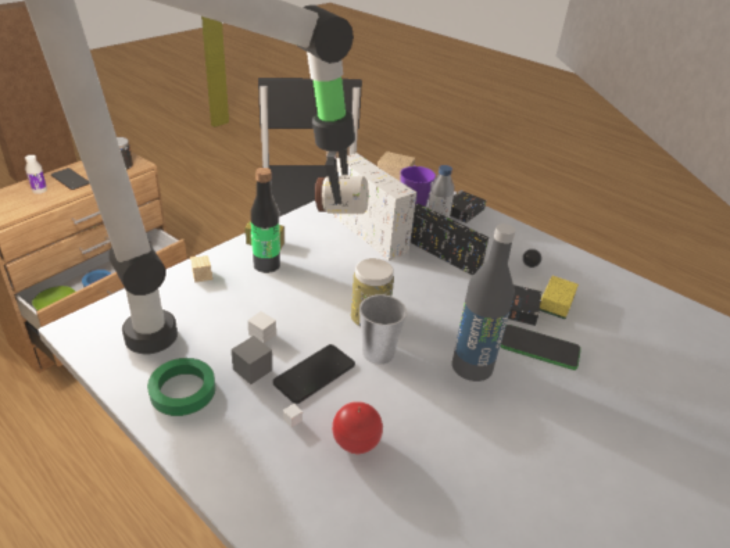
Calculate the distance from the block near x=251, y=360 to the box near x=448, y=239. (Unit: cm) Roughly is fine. roughly 55cm
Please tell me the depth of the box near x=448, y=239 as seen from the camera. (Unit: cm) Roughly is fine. roughly 135cm
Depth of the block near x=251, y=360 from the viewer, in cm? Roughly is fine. roughly 103cm
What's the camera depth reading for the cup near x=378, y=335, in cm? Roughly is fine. roughly 106cm
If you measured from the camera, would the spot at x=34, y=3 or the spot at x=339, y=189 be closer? the spot at x=34, y=3
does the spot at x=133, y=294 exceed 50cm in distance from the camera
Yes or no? yes
